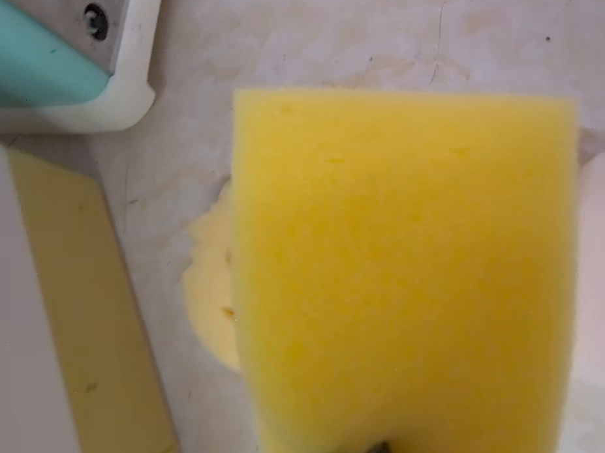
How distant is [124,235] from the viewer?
0.322m

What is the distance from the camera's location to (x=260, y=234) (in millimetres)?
106

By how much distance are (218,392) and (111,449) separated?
6.4 cm

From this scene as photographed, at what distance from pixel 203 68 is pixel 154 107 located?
0.044 meters

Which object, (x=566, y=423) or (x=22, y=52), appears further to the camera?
(x=22, y=52)

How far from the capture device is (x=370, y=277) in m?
0.101

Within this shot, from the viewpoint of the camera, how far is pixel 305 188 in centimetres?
10.3

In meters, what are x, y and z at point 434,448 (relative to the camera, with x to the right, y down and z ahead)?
(0.030, 0.046, 0.096)

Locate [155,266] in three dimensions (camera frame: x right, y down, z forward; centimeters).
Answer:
(-9.7, 2.5, 31.2)

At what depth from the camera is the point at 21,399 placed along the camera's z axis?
0.688 ft

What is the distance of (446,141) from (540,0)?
9.89 inches

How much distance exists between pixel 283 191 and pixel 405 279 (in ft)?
0.112

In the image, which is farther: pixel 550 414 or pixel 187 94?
pixel 187 94

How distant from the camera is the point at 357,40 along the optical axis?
0.304 m

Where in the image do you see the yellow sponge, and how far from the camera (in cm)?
[403,281], 10.0 cm

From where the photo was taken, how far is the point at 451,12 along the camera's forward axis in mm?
292

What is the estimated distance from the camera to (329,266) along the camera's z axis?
0.337 feet

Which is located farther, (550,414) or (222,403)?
(222,403)
